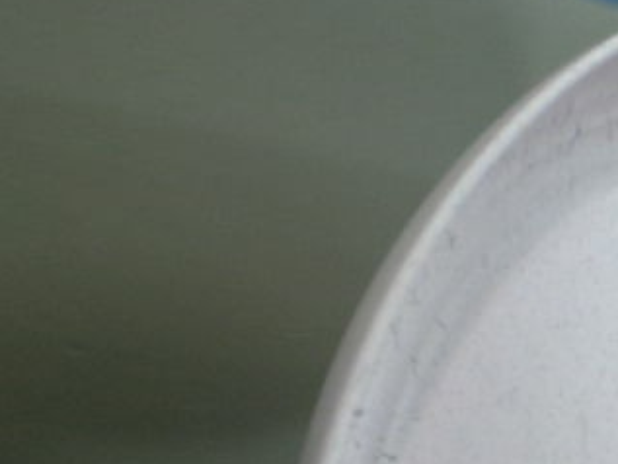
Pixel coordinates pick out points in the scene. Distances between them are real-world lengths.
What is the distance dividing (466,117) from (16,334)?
7.30 inches

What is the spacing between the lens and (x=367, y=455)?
0.607ft

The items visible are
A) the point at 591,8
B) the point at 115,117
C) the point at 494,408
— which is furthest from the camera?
the point at 591,8

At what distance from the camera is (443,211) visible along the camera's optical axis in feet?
0.54

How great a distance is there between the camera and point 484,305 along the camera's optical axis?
0.657 feet

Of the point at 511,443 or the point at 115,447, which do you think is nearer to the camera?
the point at 511,443

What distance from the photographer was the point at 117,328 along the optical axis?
316 mm

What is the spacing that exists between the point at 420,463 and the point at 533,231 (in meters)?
0.06

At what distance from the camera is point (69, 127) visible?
298mm

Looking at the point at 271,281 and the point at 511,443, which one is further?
the point at 271,281

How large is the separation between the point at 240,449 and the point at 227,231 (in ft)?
0.27

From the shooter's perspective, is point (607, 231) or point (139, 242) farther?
point (139, 242)

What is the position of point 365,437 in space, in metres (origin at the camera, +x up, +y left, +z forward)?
(-0.040, -0.011, 0.184)

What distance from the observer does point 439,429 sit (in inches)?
7.70

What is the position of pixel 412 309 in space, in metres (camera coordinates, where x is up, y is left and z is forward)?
(-0.015, -0.021, 0.188)

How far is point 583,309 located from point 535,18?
178mm

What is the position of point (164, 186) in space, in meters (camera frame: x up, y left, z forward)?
(0.016, 0.050, 0.314)

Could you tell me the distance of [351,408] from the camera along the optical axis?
15.9 centimetres

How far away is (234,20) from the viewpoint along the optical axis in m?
0.31

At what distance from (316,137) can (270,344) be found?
78 millimetres

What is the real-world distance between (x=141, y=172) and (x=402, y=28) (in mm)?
112

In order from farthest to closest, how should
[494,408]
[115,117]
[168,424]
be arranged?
[168,424]
[115,117]
[494,408]

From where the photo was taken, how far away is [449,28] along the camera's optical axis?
0.34 m
